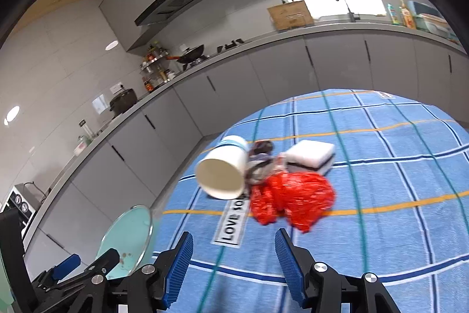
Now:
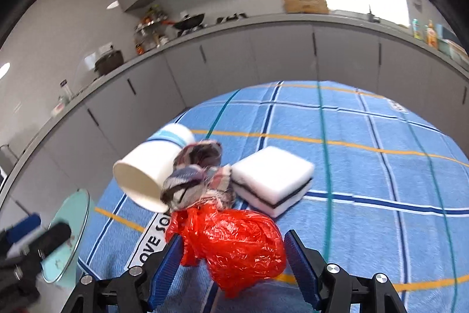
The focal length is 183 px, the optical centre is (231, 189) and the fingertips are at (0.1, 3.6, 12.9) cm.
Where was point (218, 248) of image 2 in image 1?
[294, 192]
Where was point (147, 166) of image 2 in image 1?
[228, 159]
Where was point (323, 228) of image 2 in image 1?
[350, 181]
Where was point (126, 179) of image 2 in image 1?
[208, 173]
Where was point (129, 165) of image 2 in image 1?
[215, 159]
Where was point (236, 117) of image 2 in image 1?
[270, 128]
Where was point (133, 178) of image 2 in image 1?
[216, 170]
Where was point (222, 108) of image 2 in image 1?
[256, 124]
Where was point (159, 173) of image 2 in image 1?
[237, 163]
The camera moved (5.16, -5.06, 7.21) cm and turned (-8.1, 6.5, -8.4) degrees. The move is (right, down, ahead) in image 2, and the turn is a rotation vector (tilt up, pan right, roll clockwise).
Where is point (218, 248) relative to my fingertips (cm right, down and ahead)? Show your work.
Same point in image 1: (294, 192)
Lens distortion: small
Corrected for the turn = (294, 192) rotated by (8.1, -6.5, 8.4) degrees = (273, 174)
Disparity in y = 174 − 248 = -74 px
Pixels from centre = 174 − 189 = -15 px
Depth = (focal length × move down − pixels from centre × move ahead) / disparity = (183 × (-5.06) − (-15) × 7.21) / (-74) = (-925.98 − (-108.15)) / (-74) = -817.83 / (-74) = 11.1 cm
Right of the camera ≈ -0.8 cm
Down from the camera ≈ 3.8 cm
Offset = (right, down, depth) − fingertips = (-0.8, 3.8, 11.1) − (0.1, 3.6, 12.9) = (-0.9, 0.2, -1.8) cm
Would closing now pinch that exact spot? yes
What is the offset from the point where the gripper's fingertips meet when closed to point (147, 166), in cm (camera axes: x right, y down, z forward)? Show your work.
Same point in image 1: (228, 159)
Lens distortion: too large to triangulate
Depth by eye ≈ 14.5 cm
Right of the camera ≈ -7.2 cm
Down from the camera ≈ -1.9 cm
Offset = (right, down, depth) − fingertips = (-7.2, -1.9, 14.5) − (0.1, 3.6, 12.9) = (-7.3, -5.5, 1.6) cm
Would closing now pinch that exact spot? no
